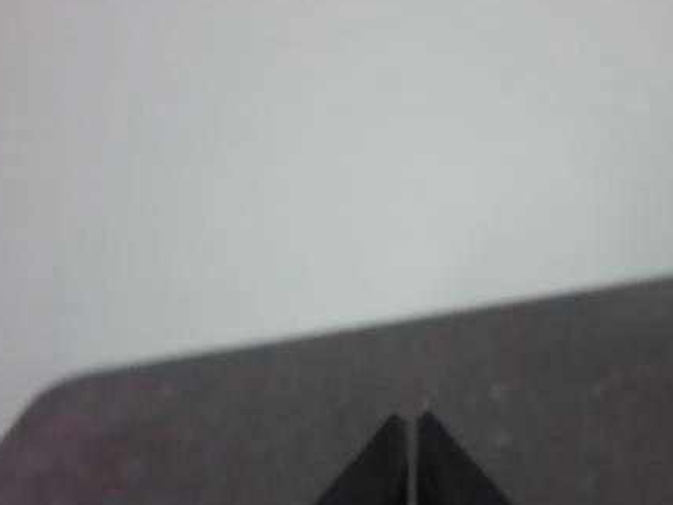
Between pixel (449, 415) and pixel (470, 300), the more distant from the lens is pixel (470, 300).
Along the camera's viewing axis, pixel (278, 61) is sixty-eight centimetres out.
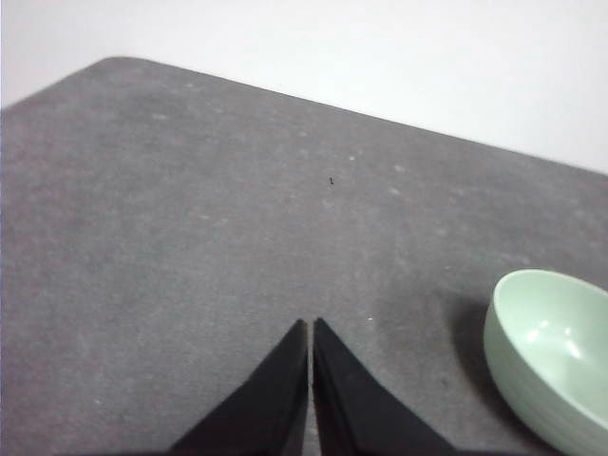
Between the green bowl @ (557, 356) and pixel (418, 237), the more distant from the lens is pixel (418, 237).
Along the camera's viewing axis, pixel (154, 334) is twenty-five centimetres out.
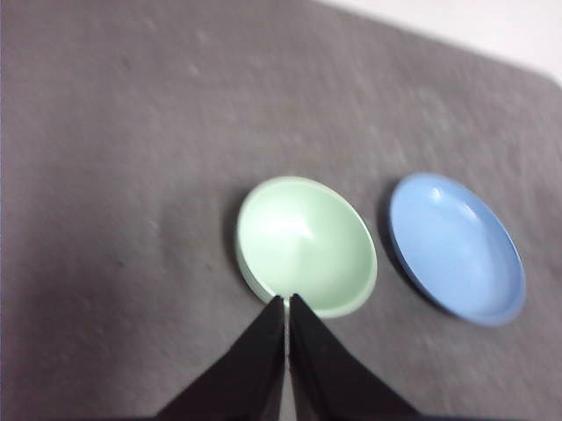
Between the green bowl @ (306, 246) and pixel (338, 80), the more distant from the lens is pixel (338, 80).
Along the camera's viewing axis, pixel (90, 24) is forty-five centimetres out.
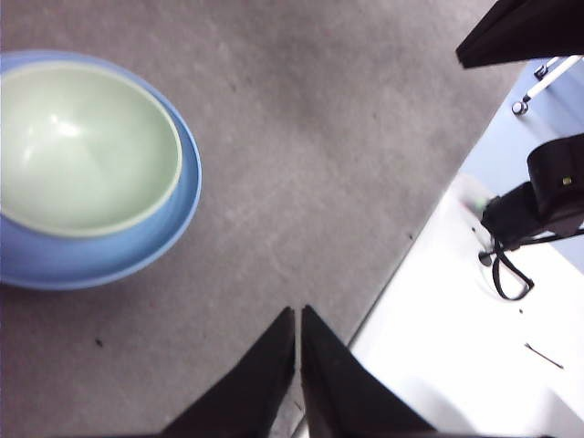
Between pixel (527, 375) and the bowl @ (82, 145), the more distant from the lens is pixel (527, 375).
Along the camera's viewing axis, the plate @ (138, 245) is thirty centimetres out.
